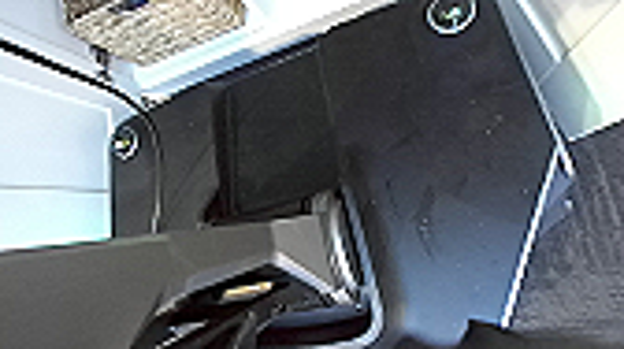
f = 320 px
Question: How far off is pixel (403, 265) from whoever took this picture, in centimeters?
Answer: Approximately 37.2 centimeters.

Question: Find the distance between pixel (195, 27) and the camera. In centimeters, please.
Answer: Approximately 70.4 centimeters.

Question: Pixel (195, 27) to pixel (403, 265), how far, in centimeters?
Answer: Approximately 64.5 centimeters.

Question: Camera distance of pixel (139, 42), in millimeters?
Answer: Approximately 718 millimeters.

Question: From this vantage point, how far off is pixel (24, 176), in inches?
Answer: Approximately 21.6 inches.

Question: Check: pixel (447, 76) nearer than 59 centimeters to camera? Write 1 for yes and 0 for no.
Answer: 1

